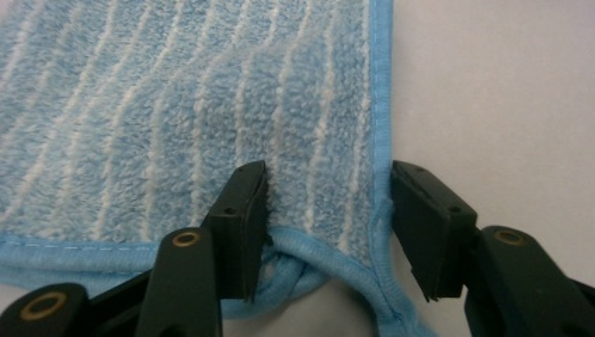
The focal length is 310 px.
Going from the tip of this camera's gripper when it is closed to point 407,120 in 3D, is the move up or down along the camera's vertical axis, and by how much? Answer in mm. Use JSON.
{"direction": "up", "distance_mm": 28}

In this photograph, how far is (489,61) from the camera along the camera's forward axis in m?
0.137

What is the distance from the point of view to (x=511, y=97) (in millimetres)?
129

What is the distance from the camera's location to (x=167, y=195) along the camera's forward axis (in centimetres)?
9.3

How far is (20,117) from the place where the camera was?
0.350 feet

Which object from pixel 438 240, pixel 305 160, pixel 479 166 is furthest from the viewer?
pixel 479 166

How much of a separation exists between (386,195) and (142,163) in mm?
76

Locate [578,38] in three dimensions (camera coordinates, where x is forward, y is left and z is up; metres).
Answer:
(0.139, -0.128, 0.060)

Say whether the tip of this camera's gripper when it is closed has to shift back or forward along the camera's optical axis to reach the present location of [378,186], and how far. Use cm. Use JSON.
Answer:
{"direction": "back", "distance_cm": 2.0}

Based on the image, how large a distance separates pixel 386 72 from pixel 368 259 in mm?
61

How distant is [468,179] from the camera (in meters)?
0.117

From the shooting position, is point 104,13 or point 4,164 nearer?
point 4,164

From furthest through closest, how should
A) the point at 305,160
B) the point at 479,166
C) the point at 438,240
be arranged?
the point at 479,166
the point at 305,160
the point at 438,240

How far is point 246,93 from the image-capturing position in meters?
0.110

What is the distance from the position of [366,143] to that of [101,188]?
0.084 meters

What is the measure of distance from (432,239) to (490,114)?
83 mm

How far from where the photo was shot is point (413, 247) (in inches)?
3.20

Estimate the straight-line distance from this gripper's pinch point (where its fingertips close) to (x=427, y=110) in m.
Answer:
0.058

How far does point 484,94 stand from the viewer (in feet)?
0.428

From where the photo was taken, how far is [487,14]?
147mm

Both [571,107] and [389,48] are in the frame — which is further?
[571,107]

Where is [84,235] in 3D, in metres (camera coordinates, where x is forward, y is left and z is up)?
(0.092, 0.065, -0.020)

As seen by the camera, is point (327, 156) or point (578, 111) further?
point (578, 111)

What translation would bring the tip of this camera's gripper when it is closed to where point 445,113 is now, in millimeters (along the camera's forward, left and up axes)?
(15, -53, 31)

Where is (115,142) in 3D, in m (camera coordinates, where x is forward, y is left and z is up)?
(0.097, 0.059, 0.008)

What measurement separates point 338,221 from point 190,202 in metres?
0.045

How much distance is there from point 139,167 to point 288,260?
0.054 m
